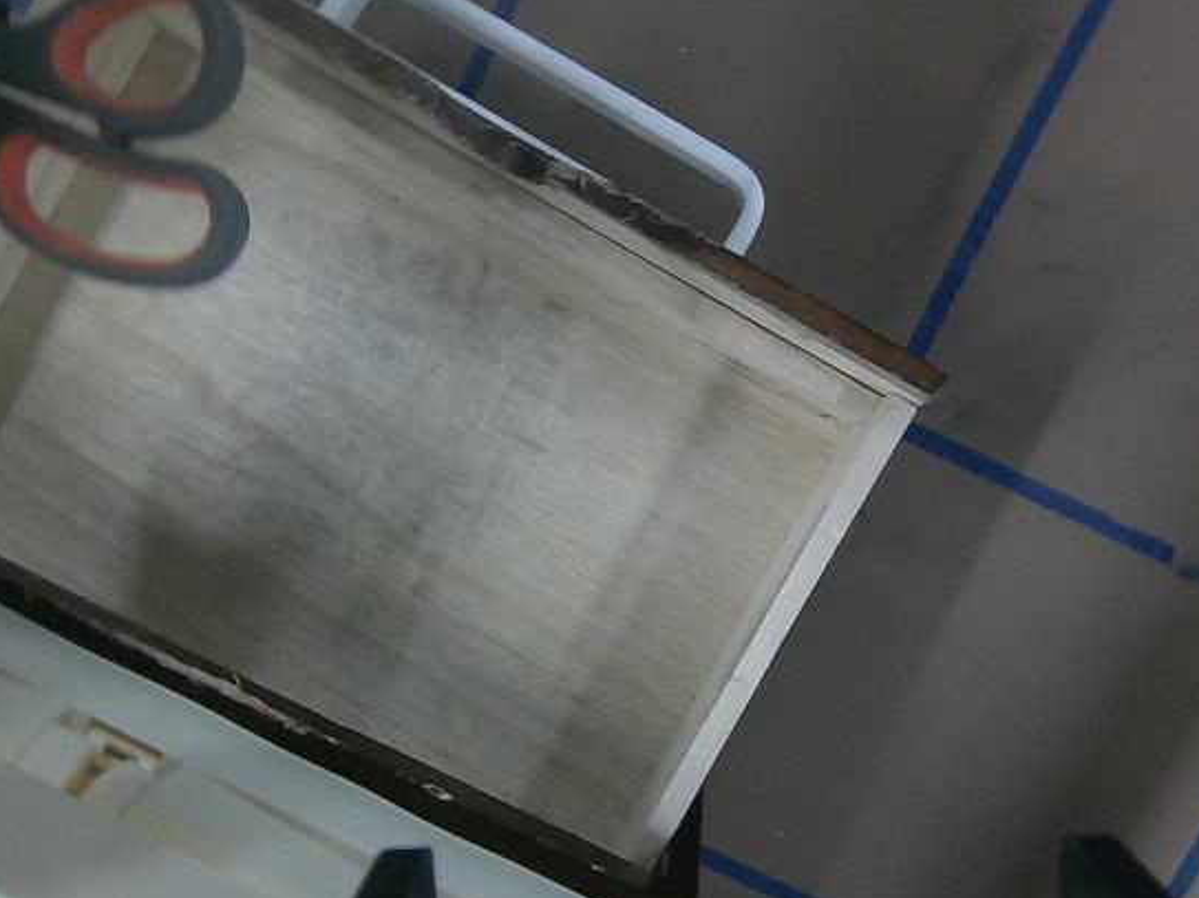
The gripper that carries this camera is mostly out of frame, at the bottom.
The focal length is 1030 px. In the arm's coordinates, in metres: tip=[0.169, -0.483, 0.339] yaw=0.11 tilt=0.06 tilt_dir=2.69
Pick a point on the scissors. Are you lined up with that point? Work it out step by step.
Scissors: at (38, 58)
Spot straight below the gripper: (735, 604)
Offset right in the image ≈ -0.187 m
Offset up in the image ≈ 0.172 m
Image right, in the arm's axes = (cos(yaw), sin(yaw)) = (cos(0.11), sin(0.11)) = (0.994, 0.110)
Image up, in the arm's axes = (-sin(yaw), cos(yaw)) = (-0.110, 0.994)
Move = offset right × image right + offset up × image up = -0.187 × (0.994, 0.110) + 0.172 × (-0.110, 0.994) = (-0.205, 0.150) m
New position = tip + move = (0.169, -0.483) + (-0.205, 0.150) = (-0.036, -0.333) m
Length of the move = √((-0.205)² + 0.150²) = 0.254 m
Lined up (within 0.02 m)? 0.254 ≥ 0.02, so no
